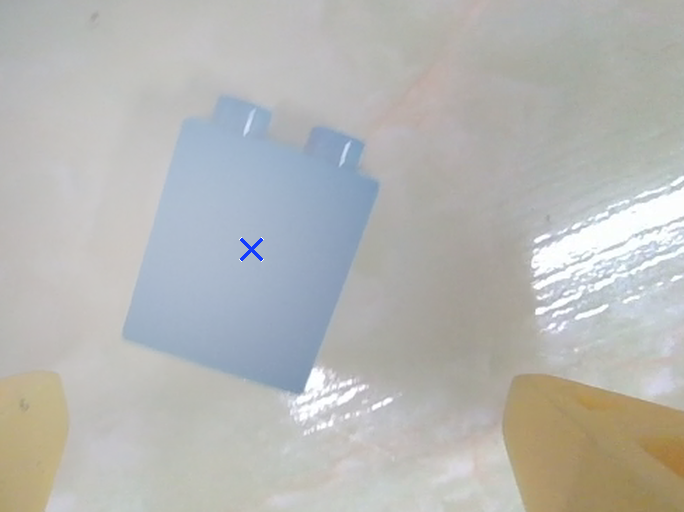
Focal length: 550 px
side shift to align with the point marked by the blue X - Left: 5mm
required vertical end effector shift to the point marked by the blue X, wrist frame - Up: 22mm
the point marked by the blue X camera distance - 87mm
